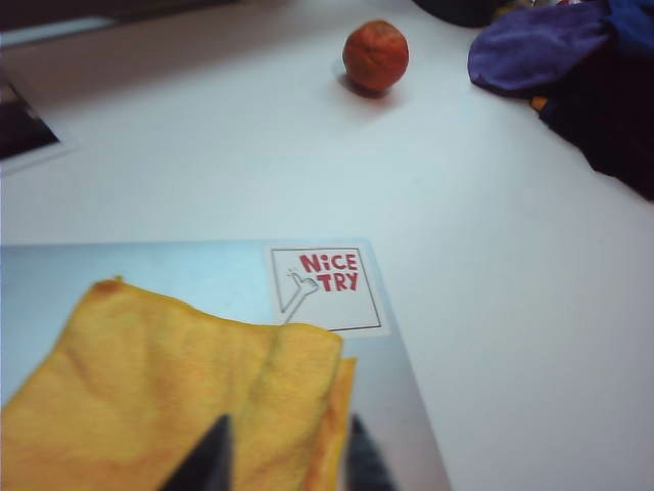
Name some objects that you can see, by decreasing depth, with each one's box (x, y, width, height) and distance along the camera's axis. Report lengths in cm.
purple cloth: [468, 0, 144, 98], 65.5 cm
black cloth: [541, 47, 113, 153], 61.3 cm
orange fruit: [342, 19, 67, 73], 53.1 cm
white sticker: [267, 246, 122, 90], 37.0 cm
yellow cloth: [2, 280, 353, 211], 27.9 cm

